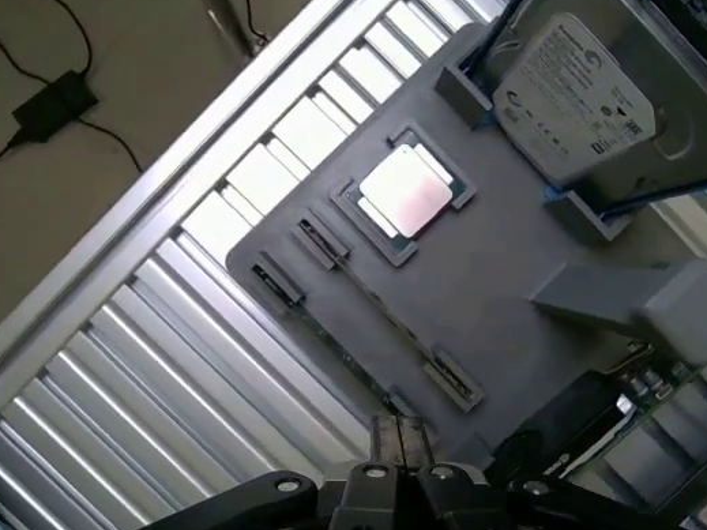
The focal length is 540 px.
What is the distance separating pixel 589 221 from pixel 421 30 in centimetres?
15.1

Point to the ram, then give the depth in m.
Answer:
(387, 312), 0.313 m

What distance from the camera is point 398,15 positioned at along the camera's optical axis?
325mm

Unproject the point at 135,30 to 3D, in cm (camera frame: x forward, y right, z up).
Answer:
(117.2, -47.5, 51.0)

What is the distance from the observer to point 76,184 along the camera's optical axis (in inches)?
46.32

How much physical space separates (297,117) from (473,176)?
0.363 ft

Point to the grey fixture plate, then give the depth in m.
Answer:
(506, 275), 0.316 m

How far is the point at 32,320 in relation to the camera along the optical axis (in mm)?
325

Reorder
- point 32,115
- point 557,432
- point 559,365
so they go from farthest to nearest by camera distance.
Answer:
1. point 32,115
2. point 559,365
3. point 557,432

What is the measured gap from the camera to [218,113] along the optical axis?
1.065 feet

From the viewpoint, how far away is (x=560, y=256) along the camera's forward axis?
31.6 cm

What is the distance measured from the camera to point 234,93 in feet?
1.065

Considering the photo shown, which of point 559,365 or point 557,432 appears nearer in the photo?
point 557,432

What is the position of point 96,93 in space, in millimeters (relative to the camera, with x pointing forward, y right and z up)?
(1173, -563, 375)

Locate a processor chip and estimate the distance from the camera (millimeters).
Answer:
(403,194), 302 millimeters

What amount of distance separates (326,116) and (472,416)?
19.9cm

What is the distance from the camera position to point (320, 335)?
318mm

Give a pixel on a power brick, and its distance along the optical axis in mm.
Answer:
(49, 102), 1167 mm

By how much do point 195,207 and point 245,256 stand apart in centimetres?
4.5

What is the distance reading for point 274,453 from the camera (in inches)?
12.79

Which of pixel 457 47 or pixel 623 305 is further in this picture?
pixel 457 47

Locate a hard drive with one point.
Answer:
[578, 83]
